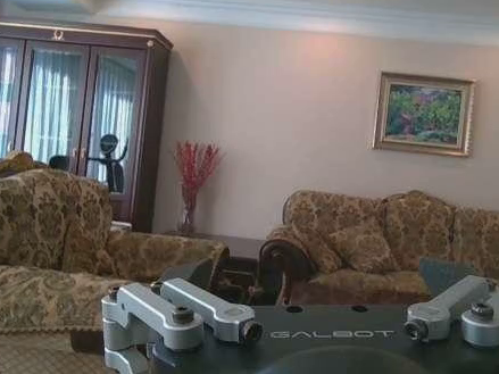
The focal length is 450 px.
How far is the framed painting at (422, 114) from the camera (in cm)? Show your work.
Real size ≈ 79.8 cm
Opposite edges: (376, 110), (472, 119)
Size in pixels = sqrt((472 - 376)^2 + (119 - 110)^2) = 96 px
Distance = focal length * real size / size in pixels = 450 * 79.8 / 96 = 374.1 cm
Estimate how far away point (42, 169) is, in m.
1.90
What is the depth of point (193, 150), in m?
3.60
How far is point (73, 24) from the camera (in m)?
3.43
